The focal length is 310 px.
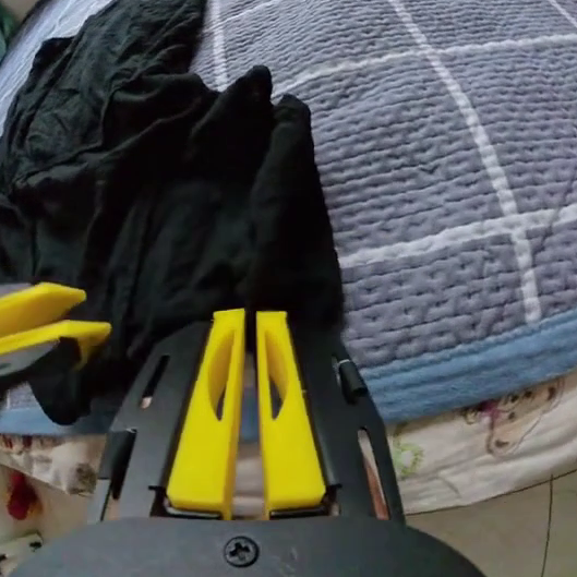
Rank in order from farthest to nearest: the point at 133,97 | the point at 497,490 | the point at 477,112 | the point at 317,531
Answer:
the point at 133,97 > the point at 477,112 > the point at 497,490 > the point at 317,531

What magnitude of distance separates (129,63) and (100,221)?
19.6 cm

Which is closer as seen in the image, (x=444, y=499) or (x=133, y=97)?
(x=444, y=499)

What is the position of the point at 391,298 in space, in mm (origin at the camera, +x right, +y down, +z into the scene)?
(54, 4, 158)

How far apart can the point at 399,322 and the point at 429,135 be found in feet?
0.382

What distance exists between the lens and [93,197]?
234mm

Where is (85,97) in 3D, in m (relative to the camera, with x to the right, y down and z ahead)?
(-0.239, -0.240, 0.284)

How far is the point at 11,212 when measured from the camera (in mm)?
288

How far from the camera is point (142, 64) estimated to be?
24.3 cm

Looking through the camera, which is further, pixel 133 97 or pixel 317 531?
pixel 133 97

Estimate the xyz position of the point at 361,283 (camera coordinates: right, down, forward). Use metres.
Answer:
(0.040, -0.003, 0.165)

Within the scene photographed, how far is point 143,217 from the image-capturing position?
0.209 metres

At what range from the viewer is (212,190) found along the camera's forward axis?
0.658 feet

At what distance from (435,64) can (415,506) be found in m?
0.289

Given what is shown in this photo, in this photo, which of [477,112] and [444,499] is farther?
[477,112]

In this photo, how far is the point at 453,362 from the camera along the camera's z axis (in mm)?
142

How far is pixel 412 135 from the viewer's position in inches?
6.73

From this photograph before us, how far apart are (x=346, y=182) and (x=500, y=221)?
9.2 centimetres

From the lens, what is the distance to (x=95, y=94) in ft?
0.912

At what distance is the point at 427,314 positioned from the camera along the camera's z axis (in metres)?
0.150

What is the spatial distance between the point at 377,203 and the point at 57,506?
144.8 centimetres

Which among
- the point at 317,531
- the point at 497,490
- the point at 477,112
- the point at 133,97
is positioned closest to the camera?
the point at 317,531

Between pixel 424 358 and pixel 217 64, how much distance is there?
0.291 metres
